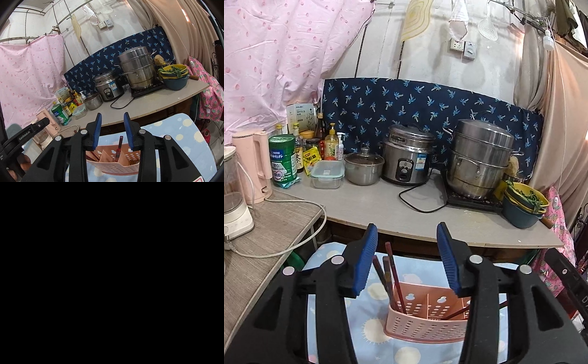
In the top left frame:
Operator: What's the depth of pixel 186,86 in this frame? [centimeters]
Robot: roughly 47.2 cm
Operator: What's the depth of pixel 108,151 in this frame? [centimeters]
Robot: roughly 25.2 cm
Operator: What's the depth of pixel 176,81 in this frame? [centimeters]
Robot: roughly 45.4 cm
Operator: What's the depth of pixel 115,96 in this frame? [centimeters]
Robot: roughly 81.3 cm
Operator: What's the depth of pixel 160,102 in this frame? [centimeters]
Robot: roughly 48.9 cm
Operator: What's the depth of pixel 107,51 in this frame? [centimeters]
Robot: roughly 90.4 cm
